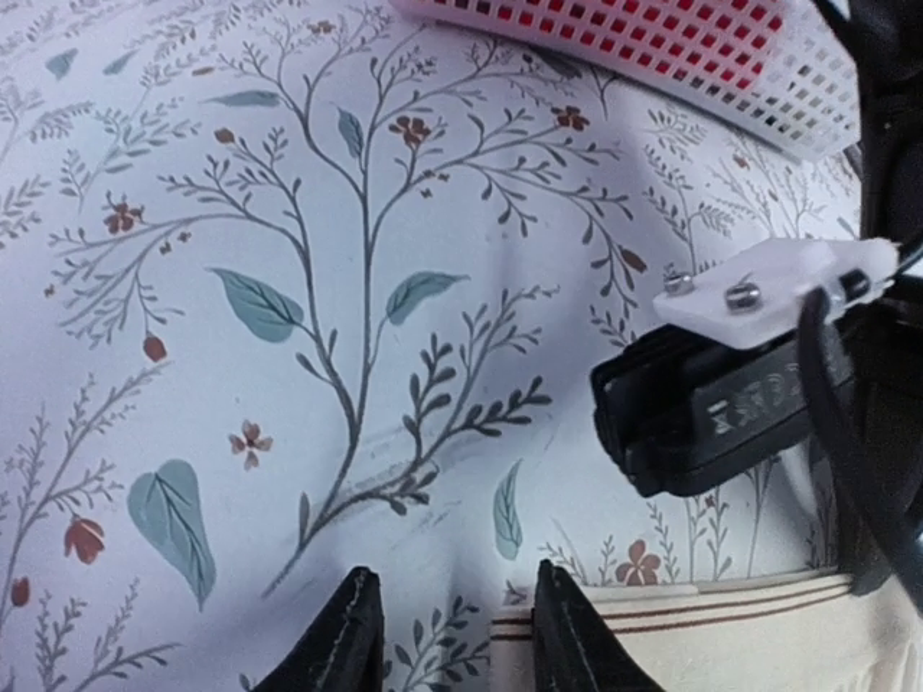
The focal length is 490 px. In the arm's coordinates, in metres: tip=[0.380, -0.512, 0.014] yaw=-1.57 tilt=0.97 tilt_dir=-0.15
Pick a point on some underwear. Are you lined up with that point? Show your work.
Underwear: pixel (736, 635)
Going straight down, the gripper lands at: (450, 587)
Gap right in the image ≈ 0.080 m
Gap up in the image ≈ -0.021 m
Image right, in the arm's axes = (cos(yaw), sin(yaw)) = (cos(-1.57), sin(-1.57)) = (0.001, -1.000)
Image up, in the arm's axes = (-sin(yaw), cos(yaw)) = (1.000, 0.001)
Move = gap right × image right + gap up × image up = 0.080 × (0.001, -1.000) + (-0.021) × (1.000, 0.001) = (-0.021, -0.080) m
Target = tip + move = (0.380, -0.512) + (-0.021, -0.080) = (0.359, -0.592) m
Length of the move = √((-0.021)² + (-0.080)²) = 0.083 m
Lined up (within 0.02 m)? 0.083 ≥ 0.02, so no
